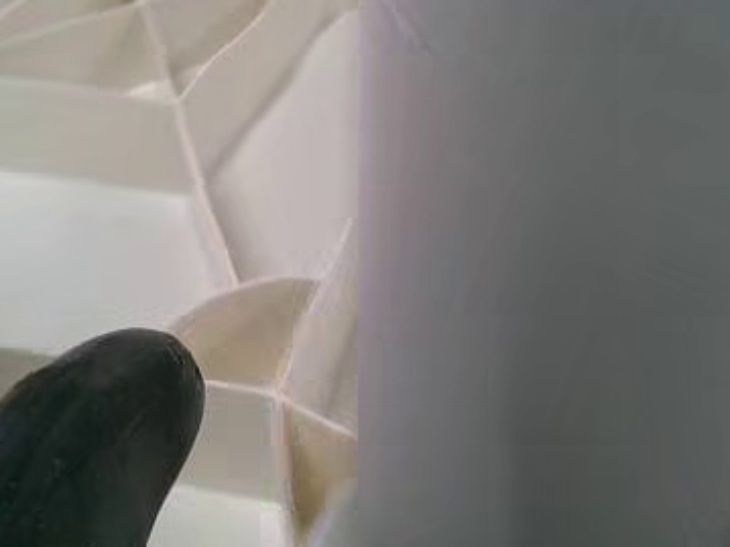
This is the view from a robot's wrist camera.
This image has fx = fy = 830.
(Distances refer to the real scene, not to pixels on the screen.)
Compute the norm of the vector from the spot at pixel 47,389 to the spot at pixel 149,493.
1.3 centimeters

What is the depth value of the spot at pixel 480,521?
5.8 centimeters

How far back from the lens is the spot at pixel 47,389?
7.3 centimeters

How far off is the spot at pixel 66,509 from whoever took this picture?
6.4 centimeters

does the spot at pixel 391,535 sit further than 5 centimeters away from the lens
Yep

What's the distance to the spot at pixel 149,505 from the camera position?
7.5 centimeters

